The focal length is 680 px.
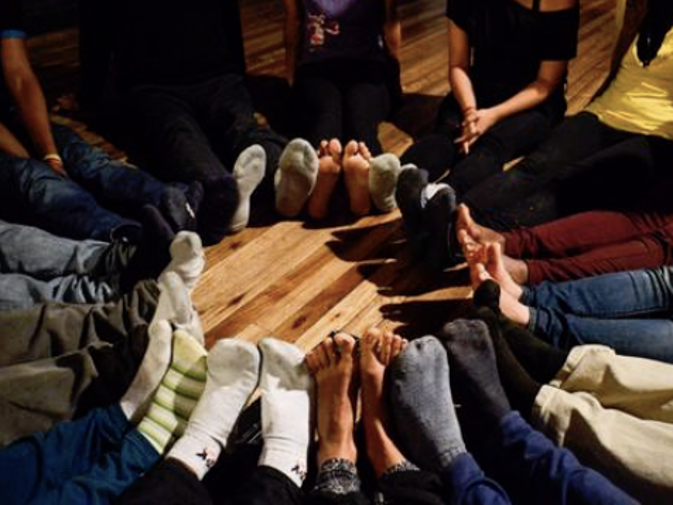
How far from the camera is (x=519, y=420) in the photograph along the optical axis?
1.20 meters

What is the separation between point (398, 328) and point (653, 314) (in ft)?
1.97

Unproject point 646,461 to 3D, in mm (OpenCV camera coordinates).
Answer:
(519, 351, 1096)

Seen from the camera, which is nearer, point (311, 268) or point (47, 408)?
point (47, 408)

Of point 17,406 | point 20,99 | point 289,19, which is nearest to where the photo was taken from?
point 17,406

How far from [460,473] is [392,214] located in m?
1.09

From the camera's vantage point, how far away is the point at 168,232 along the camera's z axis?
161 centimetres

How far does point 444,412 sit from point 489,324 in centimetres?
23

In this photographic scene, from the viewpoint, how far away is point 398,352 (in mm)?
1394

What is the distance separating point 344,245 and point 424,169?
14.7 inches

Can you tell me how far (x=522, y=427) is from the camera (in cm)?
118

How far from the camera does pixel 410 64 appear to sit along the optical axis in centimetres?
340

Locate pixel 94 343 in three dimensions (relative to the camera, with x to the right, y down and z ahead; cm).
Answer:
(-49, 18, 142)

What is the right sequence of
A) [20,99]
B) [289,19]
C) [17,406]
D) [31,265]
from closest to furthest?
[17,406] < [31,265] < [20,99] < [289,19]

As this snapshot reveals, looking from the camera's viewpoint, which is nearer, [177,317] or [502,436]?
[502,436]

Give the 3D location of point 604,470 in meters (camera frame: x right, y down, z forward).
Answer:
(0.46, 0.38, 1.14)

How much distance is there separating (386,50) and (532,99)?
662mm

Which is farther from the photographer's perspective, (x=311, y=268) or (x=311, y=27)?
(x=311, y=27)

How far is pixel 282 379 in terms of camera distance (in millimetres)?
1392

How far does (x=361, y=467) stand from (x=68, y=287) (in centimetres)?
77

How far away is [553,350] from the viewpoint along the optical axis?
131cm

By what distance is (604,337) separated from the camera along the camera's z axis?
1.38m

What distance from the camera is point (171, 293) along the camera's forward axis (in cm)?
148
